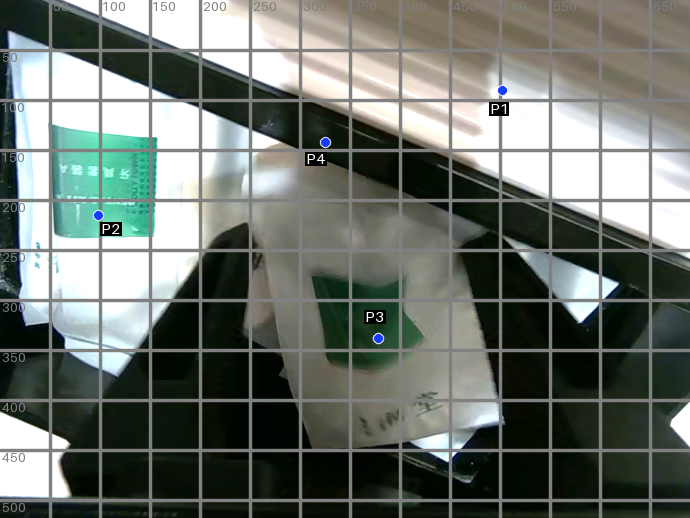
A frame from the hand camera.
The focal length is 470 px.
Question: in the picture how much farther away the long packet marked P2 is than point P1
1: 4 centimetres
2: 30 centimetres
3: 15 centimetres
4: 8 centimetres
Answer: 1

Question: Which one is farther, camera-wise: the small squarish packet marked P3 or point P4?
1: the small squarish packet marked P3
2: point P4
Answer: 1

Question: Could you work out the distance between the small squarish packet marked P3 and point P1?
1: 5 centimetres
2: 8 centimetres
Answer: 2

